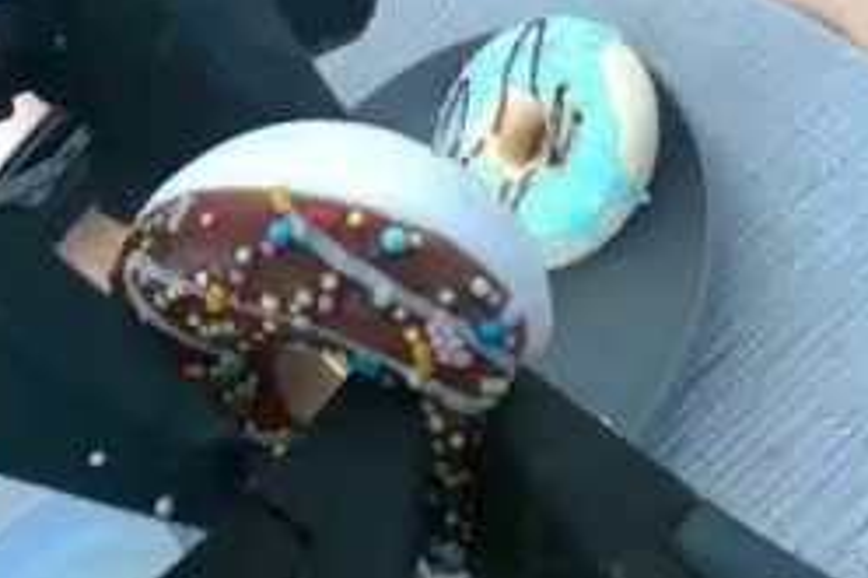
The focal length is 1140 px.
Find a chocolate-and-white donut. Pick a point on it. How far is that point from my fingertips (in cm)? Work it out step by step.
Where the fingertips would meet: at (457, 412), depth ≈ 10.9 cm
Chocolate-and-white donut: at (327, 243), depth ≈ 9.2 cm
Ahead = object depth - fingertip depth = 9.2 - 10.9 = -1.7 cm
Right of the fingertips ≈ -1.2 cm
Down from the fingertips ≈ -1.6 cm
Distance = sqrt(ahead^2 + right^2 + down^2) = sqrt((-1.7)^2 + (-1.2)^2 + (-1.6)^2) = 2.6 cm
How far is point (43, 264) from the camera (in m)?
0.107
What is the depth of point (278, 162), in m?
0.095
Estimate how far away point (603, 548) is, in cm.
7.0
